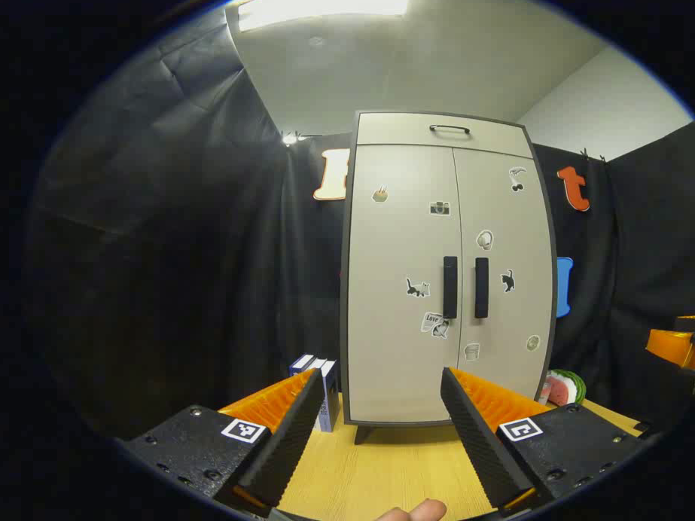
Q: Report the depth value at the surface at (484, 406).
A) 11 in
B) 6 in
C) 3 in
A: C
Q: Which one is closer up, the surface at (466, 105) or the surface at (302, 158)?
A) the surface at (302, 158)
B) the surface at (466, 105)
A: A
Q: If you measured from the camera, would the surface at (426, 139) or the surface at (290, 172) be closer?
A) the surface at (426, 139)
B) the surface at (290, 172)
A: A
Q: So how far away from us is the surface at (186, 189) in this picture?
A) 18 in
B) 9 in
A: A
